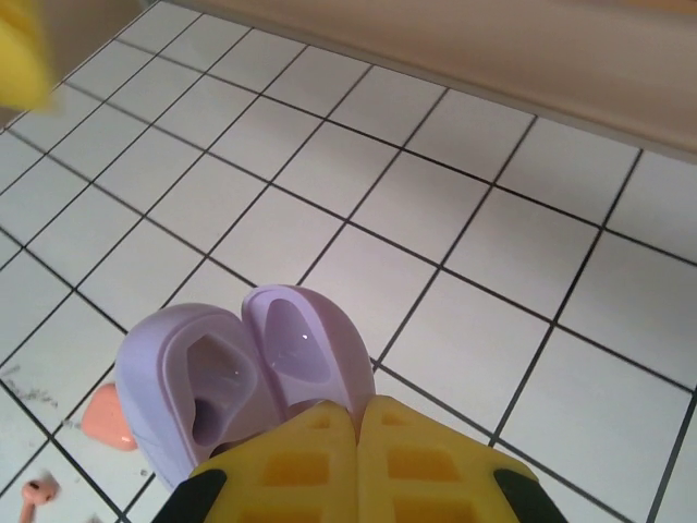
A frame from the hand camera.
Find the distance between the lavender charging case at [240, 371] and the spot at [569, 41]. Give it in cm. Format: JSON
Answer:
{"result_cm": 44.3}
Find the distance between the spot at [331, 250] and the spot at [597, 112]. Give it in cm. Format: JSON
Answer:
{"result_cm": 29.5}
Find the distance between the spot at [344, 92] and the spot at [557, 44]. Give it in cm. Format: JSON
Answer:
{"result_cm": 22.2}
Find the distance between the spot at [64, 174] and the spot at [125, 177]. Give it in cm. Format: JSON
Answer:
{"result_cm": 8.7}
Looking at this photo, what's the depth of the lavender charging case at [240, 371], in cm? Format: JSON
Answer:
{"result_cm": 8.4}
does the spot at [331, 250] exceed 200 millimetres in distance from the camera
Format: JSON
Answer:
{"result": true}
